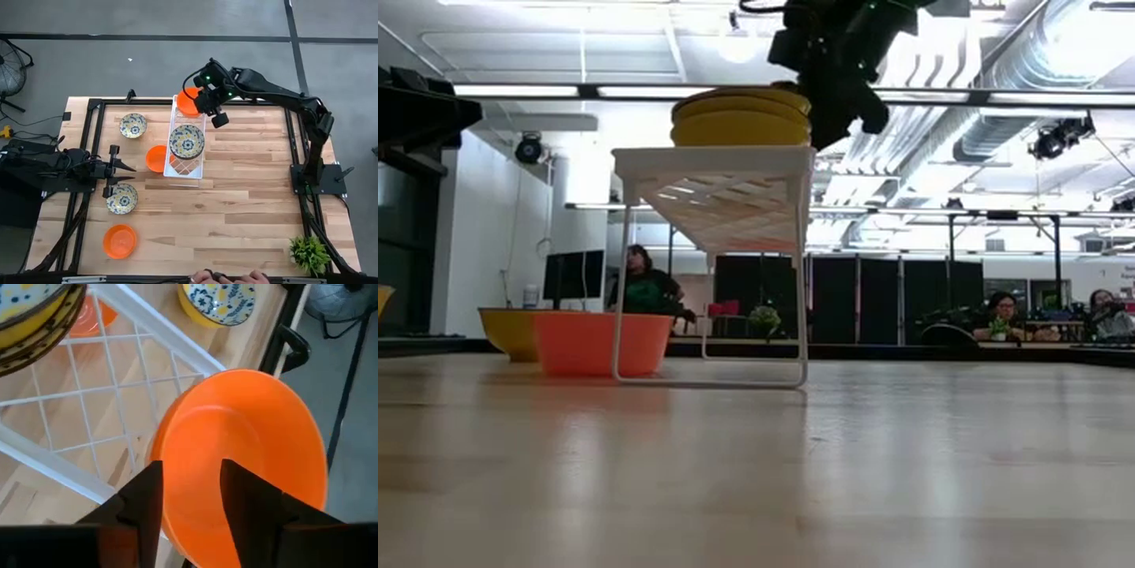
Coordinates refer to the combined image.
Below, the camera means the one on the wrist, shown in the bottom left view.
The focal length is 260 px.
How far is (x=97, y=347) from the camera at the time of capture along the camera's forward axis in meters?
0.32

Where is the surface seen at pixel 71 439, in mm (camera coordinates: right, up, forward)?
(-138, -15, 291)

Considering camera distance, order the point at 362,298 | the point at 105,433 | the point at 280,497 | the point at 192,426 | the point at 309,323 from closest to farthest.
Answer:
1. the point at 280,497
2. the point at 192,426
3. the point at 105,433
4. the point at 362,298
5. the point at 309,323

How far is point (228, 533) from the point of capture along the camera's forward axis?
168 mm

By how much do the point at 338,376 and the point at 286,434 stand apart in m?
2.05

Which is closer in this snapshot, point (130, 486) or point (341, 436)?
point (130, 486)

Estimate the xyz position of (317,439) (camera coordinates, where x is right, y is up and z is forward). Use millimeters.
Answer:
(85, -9, 176)

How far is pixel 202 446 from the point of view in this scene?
0.17m

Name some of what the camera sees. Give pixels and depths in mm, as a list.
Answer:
- plain orange mini bowl (252, 441): 190 mm

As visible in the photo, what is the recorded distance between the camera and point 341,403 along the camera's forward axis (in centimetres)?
190.6

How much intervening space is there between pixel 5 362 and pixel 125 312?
0.11 m

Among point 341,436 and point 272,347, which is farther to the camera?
point 341,436

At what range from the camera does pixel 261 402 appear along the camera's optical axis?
0.582 feet

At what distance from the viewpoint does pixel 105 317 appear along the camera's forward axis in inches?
11.36

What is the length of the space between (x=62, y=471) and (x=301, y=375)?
6.048ft

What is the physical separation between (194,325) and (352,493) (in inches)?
77.47

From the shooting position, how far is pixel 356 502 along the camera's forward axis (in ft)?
6.17

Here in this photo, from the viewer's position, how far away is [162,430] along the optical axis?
135 mm
